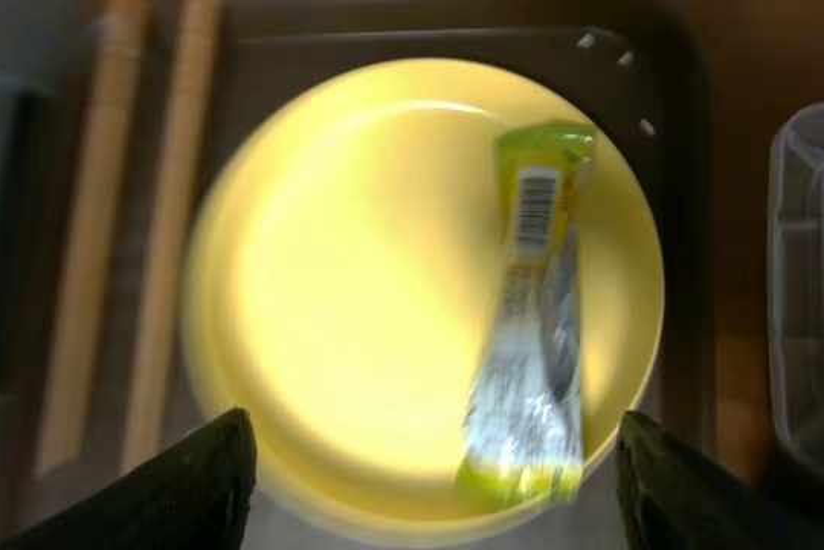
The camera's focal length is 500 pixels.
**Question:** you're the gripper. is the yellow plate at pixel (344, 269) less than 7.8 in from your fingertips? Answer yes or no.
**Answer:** Yes.

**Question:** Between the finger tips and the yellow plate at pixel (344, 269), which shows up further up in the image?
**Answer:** The yellow plate at pixel (344, 269).

